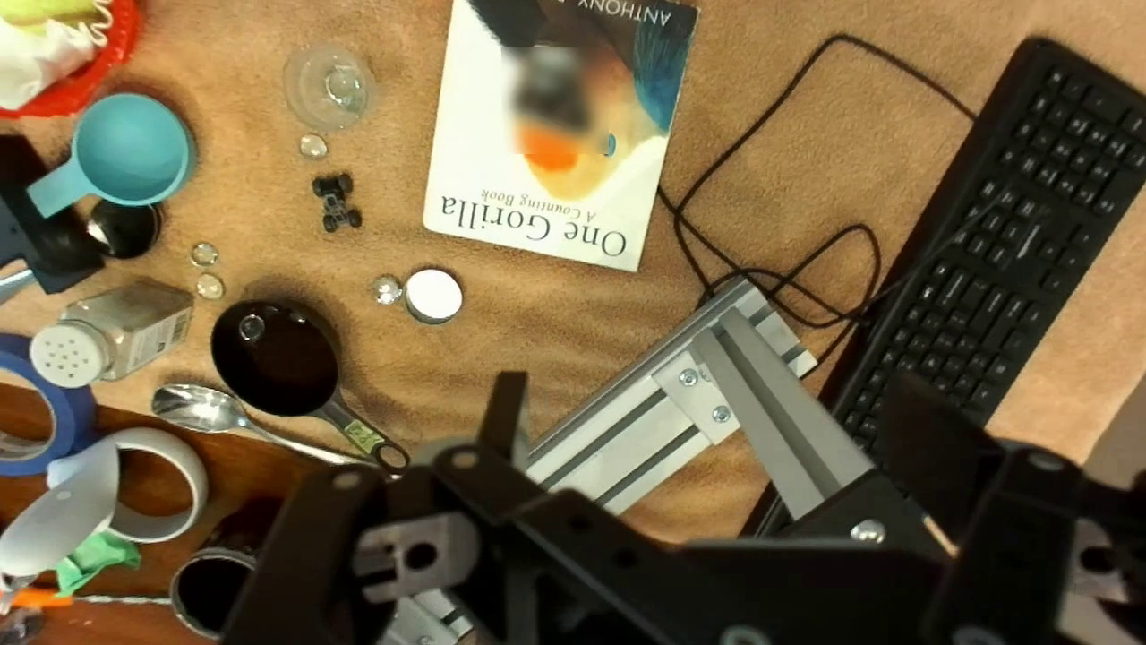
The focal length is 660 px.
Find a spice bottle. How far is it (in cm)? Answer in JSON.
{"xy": [144, 331], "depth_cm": 43.4}
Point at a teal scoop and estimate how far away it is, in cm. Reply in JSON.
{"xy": [134, 148], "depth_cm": 45.4}
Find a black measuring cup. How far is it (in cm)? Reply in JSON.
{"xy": [276, 363], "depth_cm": 50.8}
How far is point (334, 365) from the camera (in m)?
0.508
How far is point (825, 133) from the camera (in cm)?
48.1
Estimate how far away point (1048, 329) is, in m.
0.524
